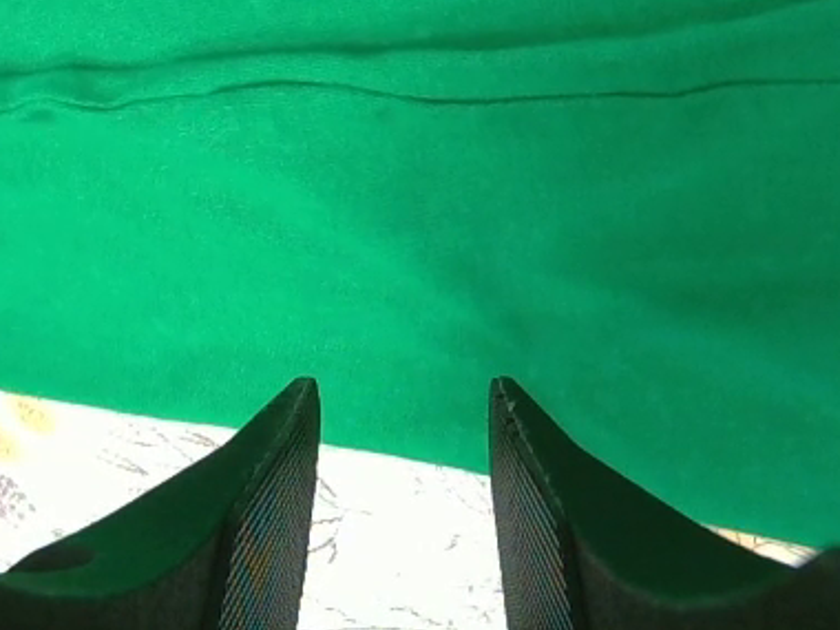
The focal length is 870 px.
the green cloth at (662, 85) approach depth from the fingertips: 0.036 m
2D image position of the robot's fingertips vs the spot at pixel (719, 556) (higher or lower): Higher
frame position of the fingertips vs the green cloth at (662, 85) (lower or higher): Lower
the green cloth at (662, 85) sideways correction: Right 0.043 m
